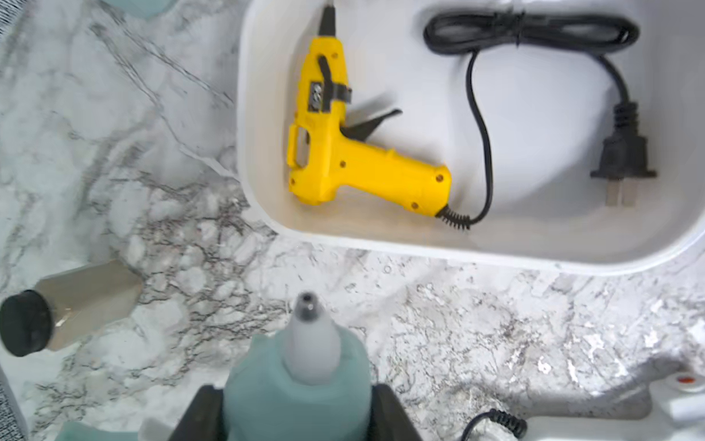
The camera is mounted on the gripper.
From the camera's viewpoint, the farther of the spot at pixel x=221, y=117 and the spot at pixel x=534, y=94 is the spot at pixel x=221, y=117.
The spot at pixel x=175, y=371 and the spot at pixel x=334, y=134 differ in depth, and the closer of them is the spot at pixel x=334, y=134.
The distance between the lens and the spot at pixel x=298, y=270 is 30.3cm.
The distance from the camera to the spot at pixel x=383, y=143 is 27.7cm.
